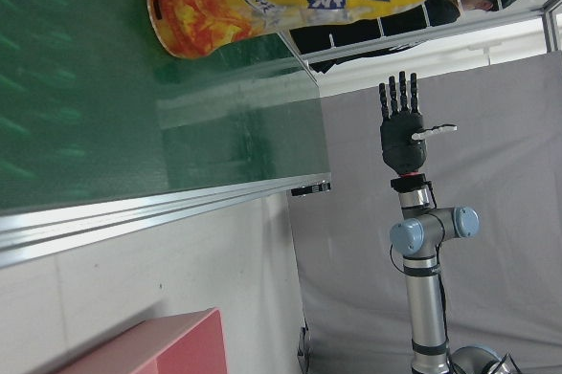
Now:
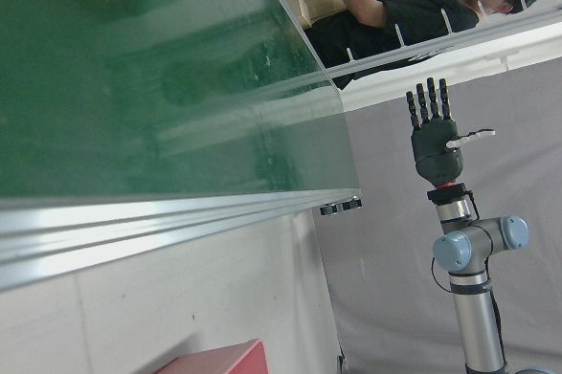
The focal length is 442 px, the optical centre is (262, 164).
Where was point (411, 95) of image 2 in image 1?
[383, 86]
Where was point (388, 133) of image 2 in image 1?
[362, 120]
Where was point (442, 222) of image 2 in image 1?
[403, 208]
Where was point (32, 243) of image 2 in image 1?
[24, 237]
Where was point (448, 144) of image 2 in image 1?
[413, 136]
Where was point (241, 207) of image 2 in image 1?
[192, 201]
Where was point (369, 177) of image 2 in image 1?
[341, 161]
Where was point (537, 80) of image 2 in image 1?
[505, 79]
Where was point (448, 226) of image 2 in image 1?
[408, 212]
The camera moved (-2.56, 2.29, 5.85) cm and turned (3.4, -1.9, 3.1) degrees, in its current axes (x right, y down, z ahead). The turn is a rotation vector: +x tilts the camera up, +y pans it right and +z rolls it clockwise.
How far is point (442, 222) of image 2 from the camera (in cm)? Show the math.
Match in image 1: (403, 208)
Lens distortion: small
Corrected for the turn = (403, 208) rotated by (-3.4, 1.9, -3.1) degrees = (423, 227)
Shift in x = 423 - 442 = -19 px
Pixels from centre = 423 - 262 = 161 px
Depth = (focal length · move right - pixels from centre · move ahead) / shift = (442 · (-2.56) - 161 · 5.85) / (-19) = (-1131.52 - 941.85) / (-19) = -2073.37 / (-19) = 109.1 cm
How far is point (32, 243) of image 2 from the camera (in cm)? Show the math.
Match in image 1: (24, 237)
Lens distortion: small
Corrected for the turn = (24, 237) rotated by (-3.4, 1.9, -3.1) degrees = (45, 275)
Shift in y = 275 - 243 = 32 px
Pixels from centre = 275 - 164 = 111 px
Depth = (focal length · move down - pixels from centre · move ahead) / shift = (442 · 2.29 - 111 · 5.85) / 32 = (1012.18 - 649.35) / 32 = 362.83 / 32 = 11.3 cm
